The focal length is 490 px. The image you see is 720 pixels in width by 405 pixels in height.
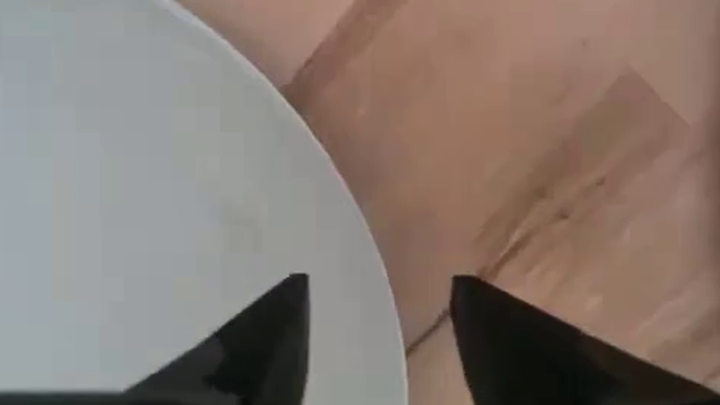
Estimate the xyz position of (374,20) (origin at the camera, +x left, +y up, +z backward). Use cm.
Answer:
(-0.4, 5.0, -13.5)

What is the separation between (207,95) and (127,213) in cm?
4.8

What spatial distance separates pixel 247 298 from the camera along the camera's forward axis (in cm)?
15.4

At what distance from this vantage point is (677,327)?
0.143m

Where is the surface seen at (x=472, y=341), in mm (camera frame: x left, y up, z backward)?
(-22, -27, -94)

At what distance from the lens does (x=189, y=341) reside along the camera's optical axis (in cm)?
16.3

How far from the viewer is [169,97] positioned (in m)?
0.139

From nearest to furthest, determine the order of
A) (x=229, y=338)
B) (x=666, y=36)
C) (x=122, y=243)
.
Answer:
(x=229, y=338), (x=666, y=36), (x=122, y=243)

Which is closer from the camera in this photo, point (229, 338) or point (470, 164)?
point (229, 338)

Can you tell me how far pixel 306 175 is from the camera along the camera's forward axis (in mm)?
138

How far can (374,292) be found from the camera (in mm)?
140

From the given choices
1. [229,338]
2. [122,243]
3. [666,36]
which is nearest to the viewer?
[229,338]

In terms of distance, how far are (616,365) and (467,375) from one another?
0.118ft

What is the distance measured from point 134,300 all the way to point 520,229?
127mm

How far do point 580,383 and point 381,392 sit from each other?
92mm

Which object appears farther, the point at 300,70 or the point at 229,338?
the point at 300,70

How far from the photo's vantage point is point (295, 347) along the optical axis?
3.32 inches

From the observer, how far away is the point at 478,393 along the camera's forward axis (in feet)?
0.303

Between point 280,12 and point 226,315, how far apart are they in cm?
9.6

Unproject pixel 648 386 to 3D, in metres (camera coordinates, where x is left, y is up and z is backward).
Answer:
(-0.036, -0.023, -0.061)

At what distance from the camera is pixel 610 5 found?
0.421ft

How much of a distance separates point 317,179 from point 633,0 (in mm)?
94

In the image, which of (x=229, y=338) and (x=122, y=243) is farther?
(x=122, y=243)
